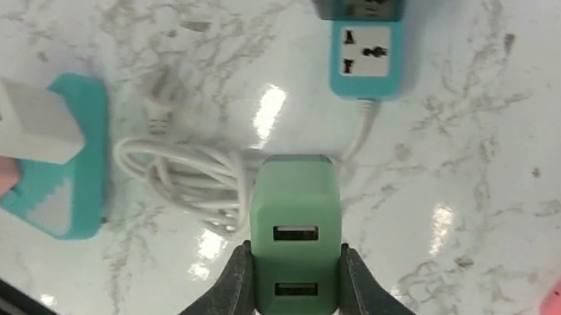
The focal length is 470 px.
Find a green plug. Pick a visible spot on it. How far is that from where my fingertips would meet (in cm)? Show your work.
Where the fingertips would meet: pixel (300, 257), depth: about 14.9 cm
Green plug: pixel (297, 196), depth: about 12.7 cm
Forward = object depth - fingertip depth = 12.7 - 14.9 = -2.2 cm
Right of the fingertips: about -0.1 cm
Down from the fingertips: about -2.0 cm
Total distance = sqrt(forward^2 + right^2 + down^2) = sqrt((-2.2)^2 + (-0.1)^2 + (-2.0)^2) = 3.0 cm
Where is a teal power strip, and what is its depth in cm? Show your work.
Position in the image: (56, 197)
Opposite edges: (42, 229), (104, 88)
Apparent size = sqrt((104 - 42)^2 + (229 - 88)^2) = 154 px
True size: about 12.7 cm
Depth = focal length * true size / apparent size = 470 * 12.7 / 154 = 38.8 cm
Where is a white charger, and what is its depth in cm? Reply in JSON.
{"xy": [27, 123], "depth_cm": 31.8}
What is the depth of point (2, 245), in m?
0.445
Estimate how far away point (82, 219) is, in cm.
37.4
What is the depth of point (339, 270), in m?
0.133
